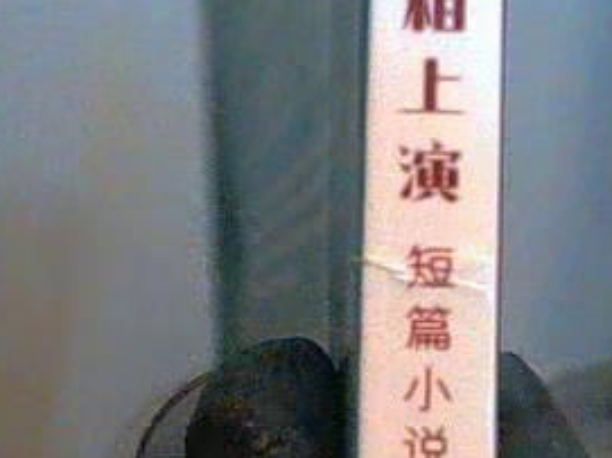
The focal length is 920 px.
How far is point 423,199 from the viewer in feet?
0.222

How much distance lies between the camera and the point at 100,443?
0.885 m

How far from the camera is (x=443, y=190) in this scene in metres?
0.068

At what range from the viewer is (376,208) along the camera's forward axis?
2.67 inches

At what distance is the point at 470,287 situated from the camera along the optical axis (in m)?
0.066

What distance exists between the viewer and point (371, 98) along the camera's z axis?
0.229 ft

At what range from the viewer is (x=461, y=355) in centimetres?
6.5

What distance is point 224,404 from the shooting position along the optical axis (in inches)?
3.03
